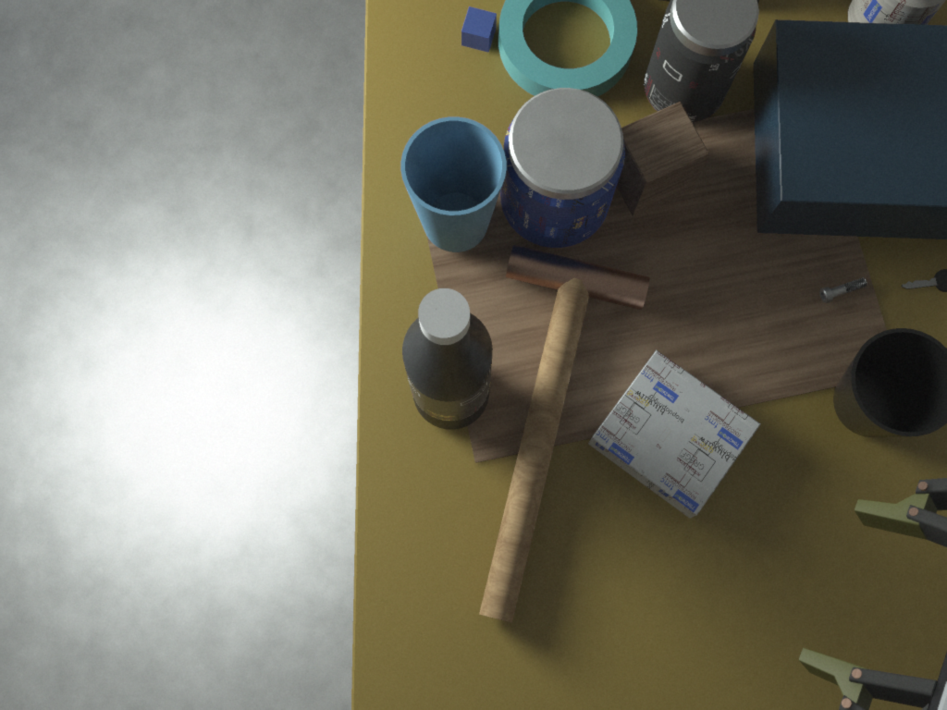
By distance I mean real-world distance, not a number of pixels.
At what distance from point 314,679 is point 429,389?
3.496 ft

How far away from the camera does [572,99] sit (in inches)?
31.51

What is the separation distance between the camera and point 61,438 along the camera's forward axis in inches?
68.73

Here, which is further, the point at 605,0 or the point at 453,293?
the point at 605,0

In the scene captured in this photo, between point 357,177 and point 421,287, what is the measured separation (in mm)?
999

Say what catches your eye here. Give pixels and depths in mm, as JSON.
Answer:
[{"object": "cup", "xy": [454, 180], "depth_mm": 883}, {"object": "hammer", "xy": [547, 403], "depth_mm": 841}]

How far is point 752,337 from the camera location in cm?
87.9

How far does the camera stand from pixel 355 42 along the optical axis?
1.905 metres

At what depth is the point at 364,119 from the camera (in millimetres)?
924

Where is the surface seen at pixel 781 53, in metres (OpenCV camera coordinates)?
(0.238, -0.233, 0.857)

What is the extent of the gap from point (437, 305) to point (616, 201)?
12.21 inches

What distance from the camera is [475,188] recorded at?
34.73 inches

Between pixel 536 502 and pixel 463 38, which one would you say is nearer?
pixel 536 502

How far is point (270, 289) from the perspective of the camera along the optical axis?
180.3 cm

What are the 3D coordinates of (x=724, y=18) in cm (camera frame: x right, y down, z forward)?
(18.2, -24.4, 80.4)

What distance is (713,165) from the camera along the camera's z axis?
91.3cm

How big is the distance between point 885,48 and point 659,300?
10.21 inches

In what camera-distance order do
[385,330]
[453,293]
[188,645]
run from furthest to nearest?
[188,645]
[385,330]
[453,293]
